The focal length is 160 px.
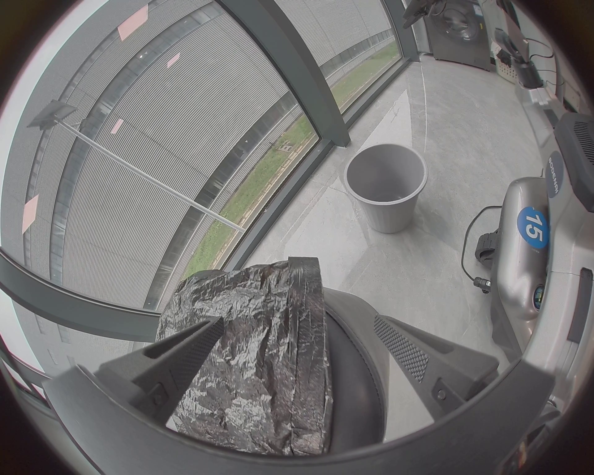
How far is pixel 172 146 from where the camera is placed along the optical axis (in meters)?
0.429

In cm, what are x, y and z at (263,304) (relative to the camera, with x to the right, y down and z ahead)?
(-2.9, 5.6, 13.0)

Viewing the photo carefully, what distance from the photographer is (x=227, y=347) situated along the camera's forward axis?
0.387ft

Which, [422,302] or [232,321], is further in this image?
[422,302]

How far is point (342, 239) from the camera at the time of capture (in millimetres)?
610

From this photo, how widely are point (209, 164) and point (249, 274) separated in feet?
1.965

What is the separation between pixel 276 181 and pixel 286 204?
0.130 metres

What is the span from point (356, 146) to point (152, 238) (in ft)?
3.472

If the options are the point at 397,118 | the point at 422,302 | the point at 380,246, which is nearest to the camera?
the point at 422,302

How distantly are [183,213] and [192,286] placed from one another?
0.568 meters

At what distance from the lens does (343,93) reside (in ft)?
2.448

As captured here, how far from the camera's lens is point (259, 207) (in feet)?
2.652

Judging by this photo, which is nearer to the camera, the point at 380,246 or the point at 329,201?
the point at 380,246

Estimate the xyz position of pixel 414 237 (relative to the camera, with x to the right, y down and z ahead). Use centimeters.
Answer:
(40.7, -0.5, 48.1)

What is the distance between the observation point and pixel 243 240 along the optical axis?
827 millimetres

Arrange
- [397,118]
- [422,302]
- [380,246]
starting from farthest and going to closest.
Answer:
[397,118] > [380,246] > [422,302]

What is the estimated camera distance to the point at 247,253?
2.638 feet

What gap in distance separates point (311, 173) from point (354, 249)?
1.571 ft

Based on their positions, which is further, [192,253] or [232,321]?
[192,253]

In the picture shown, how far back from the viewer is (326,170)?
78.7 cm

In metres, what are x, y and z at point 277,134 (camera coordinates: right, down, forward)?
(-0.091, -0.486, 0.665)

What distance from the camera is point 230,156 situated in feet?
1.928

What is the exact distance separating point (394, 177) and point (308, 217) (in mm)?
395
